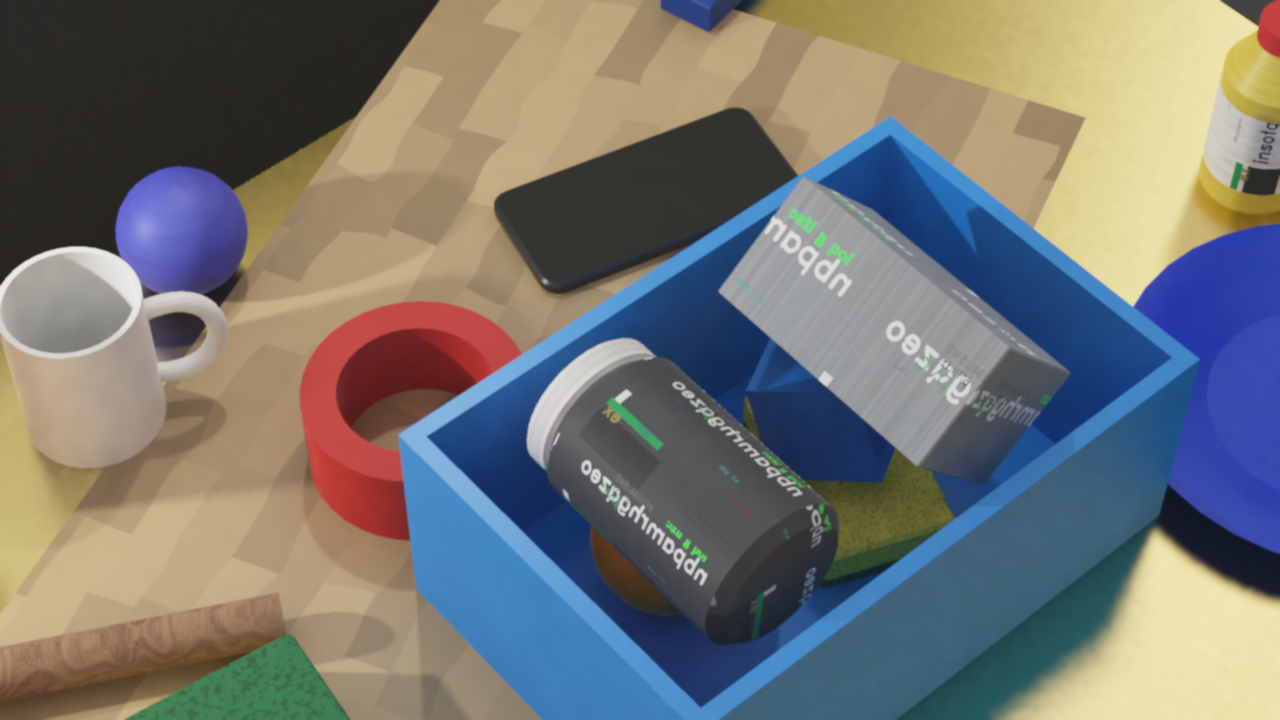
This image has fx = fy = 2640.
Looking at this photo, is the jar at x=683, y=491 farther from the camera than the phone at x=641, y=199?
No.

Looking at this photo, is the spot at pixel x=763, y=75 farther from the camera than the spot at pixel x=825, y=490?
Yes.

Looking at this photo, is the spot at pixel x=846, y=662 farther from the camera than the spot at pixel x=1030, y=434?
No.

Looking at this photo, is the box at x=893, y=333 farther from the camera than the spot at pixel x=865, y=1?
No.

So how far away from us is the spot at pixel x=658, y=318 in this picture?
It's 4.1 ft away.

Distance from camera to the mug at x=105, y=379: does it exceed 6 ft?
No.

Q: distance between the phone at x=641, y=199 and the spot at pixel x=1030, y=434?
I'd say 0.8 ft.

